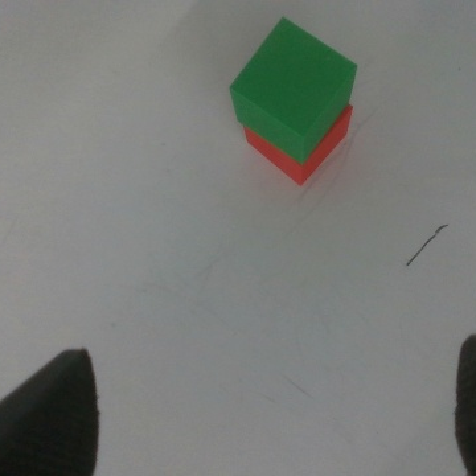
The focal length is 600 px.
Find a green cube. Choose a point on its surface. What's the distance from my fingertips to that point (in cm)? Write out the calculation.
Where the fingertips would meet: pixel (285, 384), depth ≈ 11.9 cm
Green cube: pixel (291, 86), depth ≈ 31.0 cm
Ahead = object depth − fingertip depth = 31.0 − 11.9 = 19.1 cm
Right of the fingertips ≈ 0.9 cm
Down from the fingertips ≈ -10.9 cm
Distance = √(ahead² + right² + down²) = √(19.1² + 0.9² + (-10.9)²) = 22.0 cm
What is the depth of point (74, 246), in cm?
41.8
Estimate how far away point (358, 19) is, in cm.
43.2
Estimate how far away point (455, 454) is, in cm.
37.2
